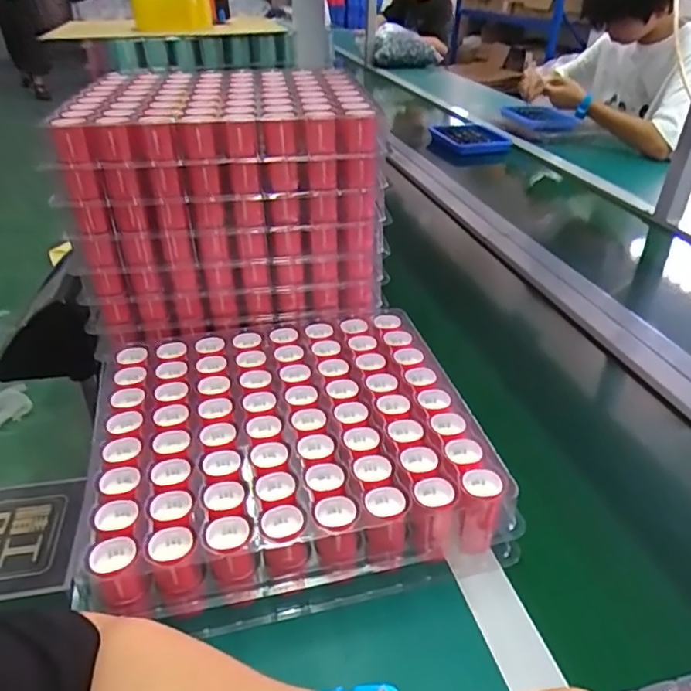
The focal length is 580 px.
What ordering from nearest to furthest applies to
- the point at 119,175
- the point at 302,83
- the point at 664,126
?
the point at 119,175, the point at 302,83, the point at 664,126

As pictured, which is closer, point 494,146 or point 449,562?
point 449,562

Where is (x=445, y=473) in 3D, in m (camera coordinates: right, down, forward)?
(0.081, 0.103, 0.464)

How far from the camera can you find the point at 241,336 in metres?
0.617

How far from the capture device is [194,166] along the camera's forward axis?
548 mm

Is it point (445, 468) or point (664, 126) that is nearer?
point (445, 468)

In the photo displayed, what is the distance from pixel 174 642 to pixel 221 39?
31.26 inches

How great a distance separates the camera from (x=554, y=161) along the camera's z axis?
5.155 ft

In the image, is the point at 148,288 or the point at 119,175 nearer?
the point at 119,175

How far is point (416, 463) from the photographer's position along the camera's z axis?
49.0cm

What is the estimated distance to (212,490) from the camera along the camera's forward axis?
1.484 feet

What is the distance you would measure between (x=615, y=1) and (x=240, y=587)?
4.767 ft

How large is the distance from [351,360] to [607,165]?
132.2cm

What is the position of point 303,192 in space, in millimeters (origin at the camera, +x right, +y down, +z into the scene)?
(-42, -154, 576)

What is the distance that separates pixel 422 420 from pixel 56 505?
1.041 m

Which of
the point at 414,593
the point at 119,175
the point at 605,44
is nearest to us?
the point at 414,593

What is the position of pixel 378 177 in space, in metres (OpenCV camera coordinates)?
(0.033, -0.171, 0.585)

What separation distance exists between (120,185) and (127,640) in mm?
417

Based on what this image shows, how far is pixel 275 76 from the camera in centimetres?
77.2

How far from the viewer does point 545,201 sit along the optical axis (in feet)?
5.158

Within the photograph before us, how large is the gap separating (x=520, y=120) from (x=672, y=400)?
83.7 centimetres

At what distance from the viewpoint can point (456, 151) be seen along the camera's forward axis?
142.7cm

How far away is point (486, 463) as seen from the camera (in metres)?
0.475
